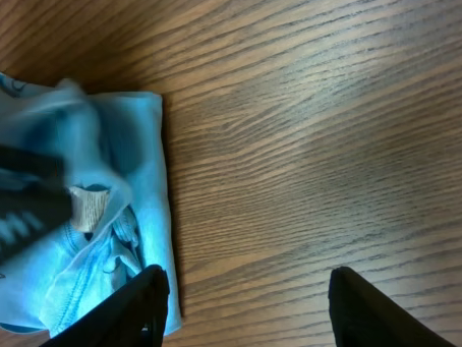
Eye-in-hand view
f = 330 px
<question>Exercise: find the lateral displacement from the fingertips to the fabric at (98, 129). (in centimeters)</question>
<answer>8.7 centimeters to the left.</answer>
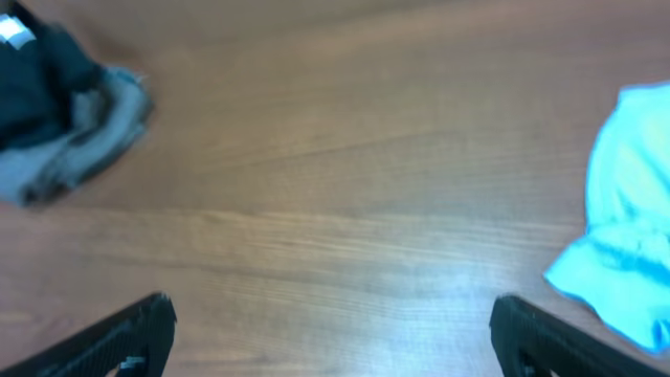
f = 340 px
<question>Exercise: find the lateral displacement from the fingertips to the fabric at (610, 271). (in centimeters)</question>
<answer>23.8 centimeters to the right.</answer>
